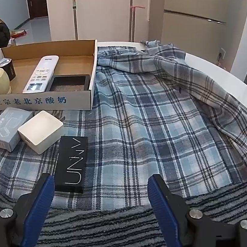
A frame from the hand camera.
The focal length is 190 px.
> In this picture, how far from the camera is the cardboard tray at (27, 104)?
About 27.7 centimeters from the camera.
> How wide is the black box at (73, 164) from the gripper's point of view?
My estimate is 3.3 centimeters.
